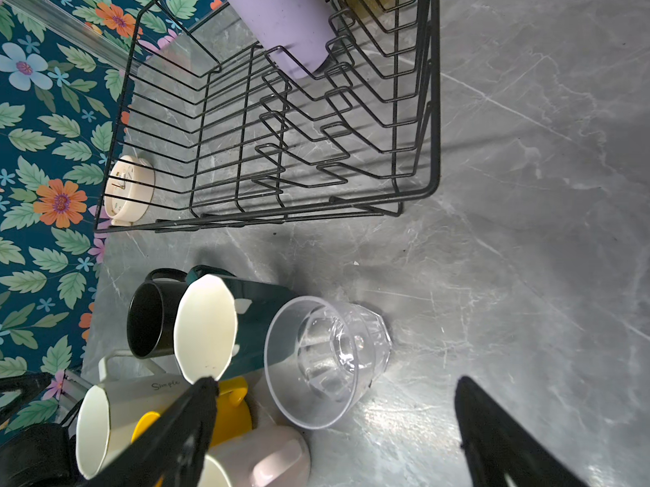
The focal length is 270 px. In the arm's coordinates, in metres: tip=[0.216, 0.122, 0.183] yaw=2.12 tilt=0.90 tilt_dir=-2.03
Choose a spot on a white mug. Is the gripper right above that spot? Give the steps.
White mug: pixel (118, 401)
Going straight down, the gripper lands at: (442, 342)
Offset right in the image ≈ -0.319 m
Offset up in the image ≈ -0.064 m
Image right, in the arm's axes = (cos(yaw), sin(yaw)) = (cos(2.12), sin(2.12)) = (-0.522, 0.853)
Image up, in the arm's axes = (-sin(yaw), cos(yaw)) = (-0.853, -0.522)
Move = offset right × image right + offset up × image up = -0.319 × (-0.522, 0.853) + (-0.064) × (-0.853, -0.522) = (0.221, -0.239) m
Target = tip + move = (0.216, 0.122) + (0.221, -0.239) = (0.437, -0.117) m
Length of the move = √(0.221² + (-0.239)²) = 0.326 m
Lined up (within 0.02 m)? 0.326 ≥ 0.02, so no
